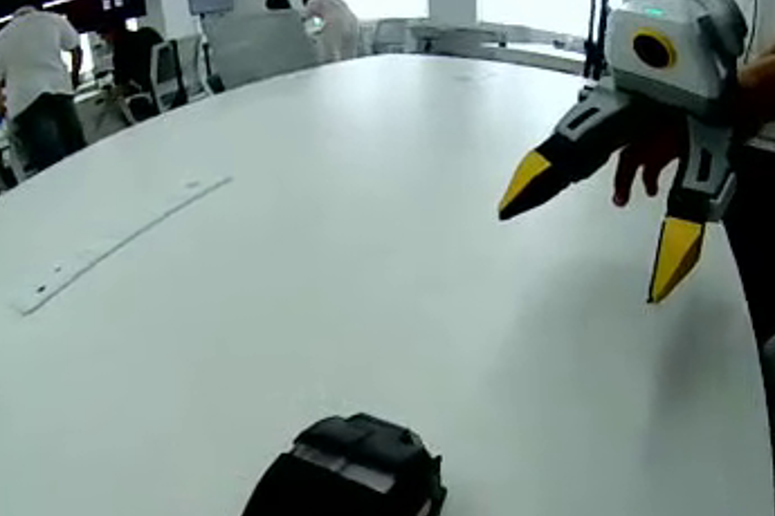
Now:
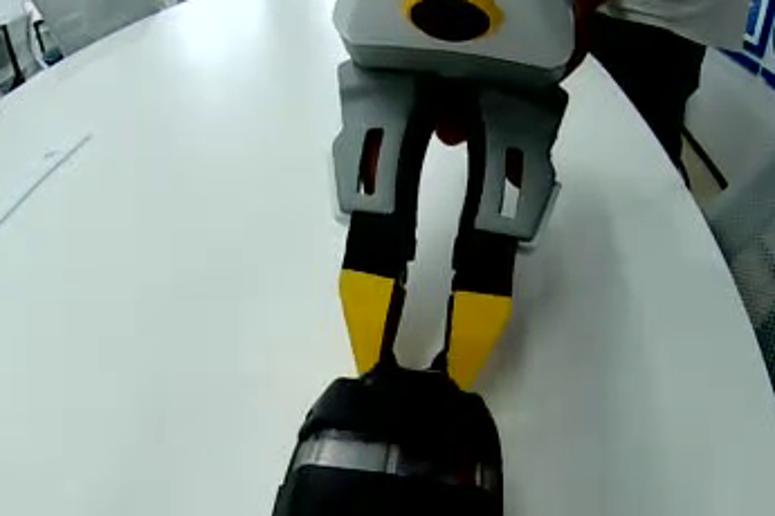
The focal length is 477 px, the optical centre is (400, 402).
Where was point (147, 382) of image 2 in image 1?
[238, 390]
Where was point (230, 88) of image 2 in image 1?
[370, 158]
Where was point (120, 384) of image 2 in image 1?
[217, 386]
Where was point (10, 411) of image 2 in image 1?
[121, 382]
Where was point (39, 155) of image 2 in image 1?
[192, 177]
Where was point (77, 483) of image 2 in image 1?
[160, 449]
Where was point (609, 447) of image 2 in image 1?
out of view
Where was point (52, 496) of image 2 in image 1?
[137, 454]
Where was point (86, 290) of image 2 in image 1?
[209, 306]
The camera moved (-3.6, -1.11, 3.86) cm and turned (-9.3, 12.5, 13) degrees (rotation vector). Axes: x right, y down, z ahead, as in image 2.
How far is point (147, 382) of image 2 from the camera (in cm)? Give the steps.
Match in image 1: (238, 390)
Lens distortion: too large to triangulate
Depth by eye ≈ 20.5 cm
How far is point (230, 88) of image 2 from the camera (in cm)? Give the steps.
Match in image 1: (370, 158)
Lens distortion: too large to triangulate
Depth by eye ≈ 41.6 cm
